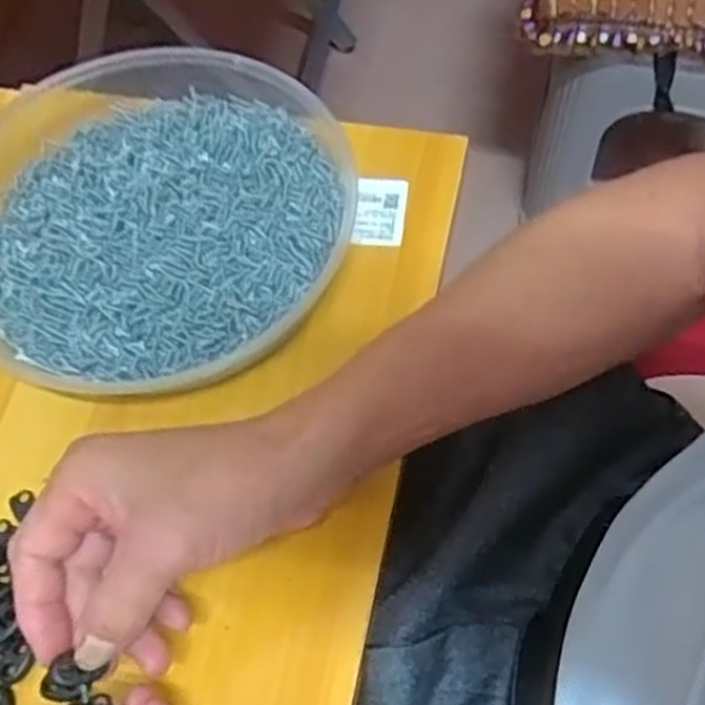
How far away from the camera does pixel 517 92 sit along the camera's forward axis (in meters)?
1.213

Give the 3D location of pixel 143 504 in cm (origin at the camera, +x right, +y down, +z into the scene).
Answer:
(-7.8, 5.9, 31.1)

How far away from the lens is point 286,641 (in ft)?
1.243

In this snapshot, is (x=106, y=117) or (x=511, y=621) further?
(x=106, y=117)

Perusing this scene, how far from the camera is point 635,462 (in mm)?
435

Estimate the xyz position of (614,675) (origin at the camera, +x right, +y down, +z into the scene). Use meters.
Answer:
(0.109, 0.136, 0.310)

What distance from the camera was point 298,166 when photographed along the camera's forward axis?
0.488 meters

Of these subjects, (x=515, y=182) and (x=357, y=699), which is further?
(x=515, y=182)

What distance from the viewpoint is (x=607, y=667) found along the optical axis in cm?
31.4

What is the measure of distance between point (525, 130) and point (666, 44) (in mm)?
468

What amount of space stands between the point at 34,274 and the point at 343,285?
0.166 meters

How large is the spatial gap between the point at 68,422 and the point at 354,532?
16.6cm

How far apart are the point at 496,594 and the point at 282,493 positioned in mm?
140

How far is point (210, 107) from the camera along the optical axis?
52.7 cm

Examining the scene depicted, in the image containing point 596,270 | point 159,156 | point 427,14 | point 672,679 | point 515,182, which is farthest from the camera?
point 427,14

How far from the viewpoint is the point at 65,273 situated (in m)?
0.471

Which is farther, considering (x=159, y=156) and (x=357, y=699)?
(x=159, y=156)

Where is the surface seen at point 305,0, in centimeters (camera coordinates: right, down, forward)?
(-6.0, -51.0, 125.6)

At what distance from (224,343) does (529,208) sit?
2.365 ft

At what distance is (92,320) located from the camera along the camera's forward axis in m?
0.454

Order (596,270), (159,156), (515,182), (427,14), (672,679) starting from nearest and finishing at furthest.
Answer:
(672,679), (596,270), (159,156), (515,182), (427,14)

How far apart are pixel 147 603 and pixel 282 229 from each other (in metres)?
0.234

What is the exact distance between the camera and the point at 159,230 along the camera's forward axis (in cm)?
48.6
